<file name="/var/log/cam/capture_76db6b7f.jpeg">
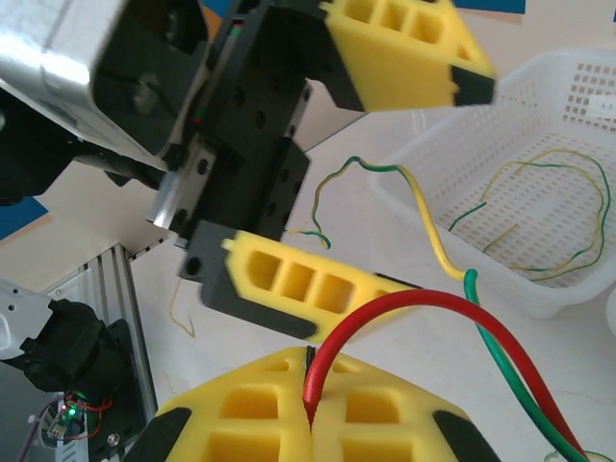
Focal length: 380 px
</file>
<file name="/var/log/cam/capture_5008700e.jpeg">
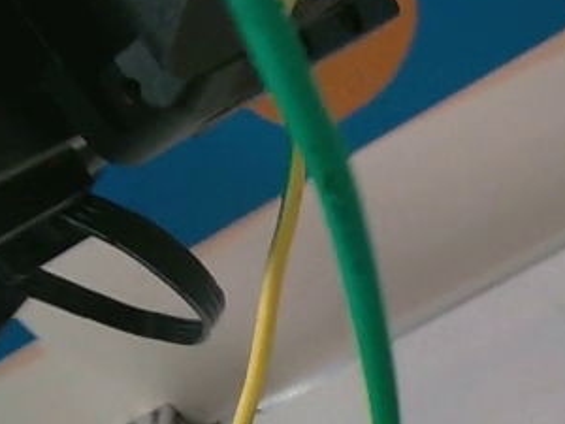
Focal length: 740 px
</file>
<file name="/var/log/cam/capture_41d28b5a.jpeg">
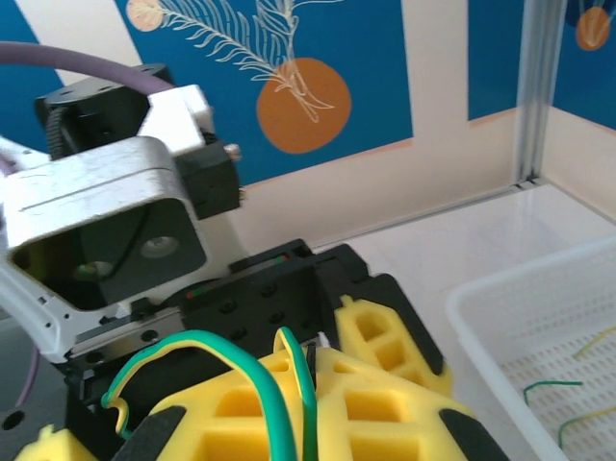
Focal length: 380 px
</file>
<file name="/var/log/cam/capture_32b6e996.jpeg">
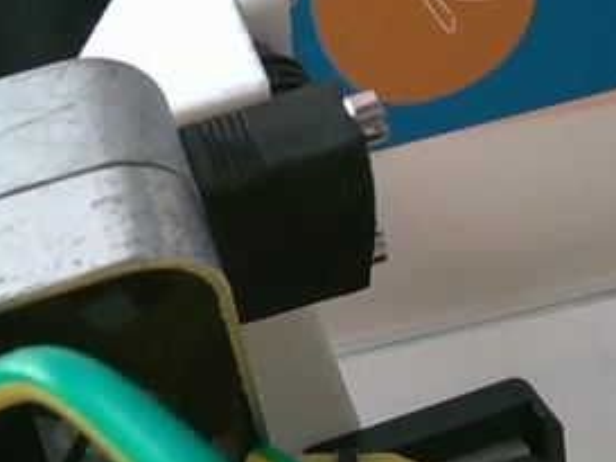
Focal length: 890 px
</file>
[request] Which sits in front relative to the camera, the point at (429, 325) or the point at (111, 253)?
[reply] The nearer one is the point at (111, 253).
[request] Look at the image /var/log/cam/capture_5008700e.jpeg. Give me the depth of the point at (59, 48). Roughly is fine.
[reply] About 85 millimetres.
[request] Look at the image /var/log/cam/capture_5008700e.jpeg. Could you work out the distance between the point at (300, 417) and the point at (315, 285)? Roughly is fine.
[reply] Approximately 125 millimetres.
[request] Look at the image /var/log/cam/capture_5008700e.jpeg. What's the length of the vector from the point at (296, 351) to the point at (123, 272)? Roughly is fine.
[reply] About 171 millimetres, straight-line.
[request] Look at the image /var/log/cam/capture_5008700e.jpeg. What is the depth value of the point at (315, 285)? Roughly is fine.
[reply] Roughly 662 millimetres from the viewpoint.
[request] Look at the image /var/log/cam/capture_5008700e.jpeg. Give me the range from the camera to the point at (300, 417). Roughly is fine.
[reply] 589 millimetres or so.
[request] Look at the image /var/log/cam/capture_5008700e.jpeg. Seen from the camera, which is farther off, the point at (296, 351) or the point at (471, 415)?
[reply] The point at (296, 351) is farther.
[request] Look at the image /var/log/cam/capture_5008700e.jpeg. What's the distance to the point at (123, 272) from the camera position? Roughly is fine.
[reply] 649 millimetres or so.
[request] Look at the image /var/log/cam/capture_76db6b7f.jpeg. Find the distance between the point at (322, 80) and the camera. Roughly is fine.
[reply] The point at (322, 80) sits about 167 millimetres away.
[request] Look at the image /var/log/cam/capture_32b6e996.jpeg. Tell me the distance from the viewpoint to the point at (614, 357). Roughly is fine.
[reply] 608 millimetres.
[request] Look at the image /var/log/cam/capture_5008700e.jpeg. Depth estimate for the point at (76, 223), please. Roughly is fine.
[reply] I'd estimate 133 millimetres.
